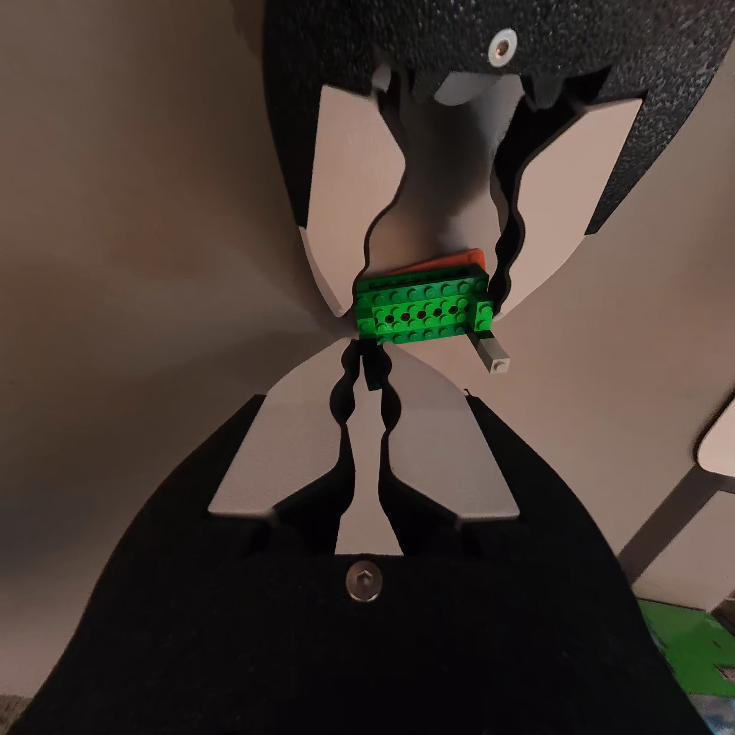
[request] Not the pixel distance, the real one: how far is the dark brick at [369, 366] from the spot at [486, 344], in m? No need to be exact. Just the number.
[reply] 0.06
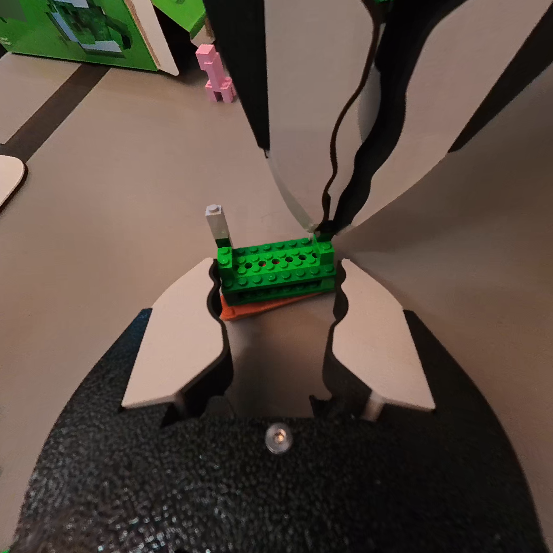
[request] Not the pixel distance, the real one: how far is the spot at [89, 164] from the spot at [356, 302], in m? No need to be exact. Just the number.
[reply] 0.27
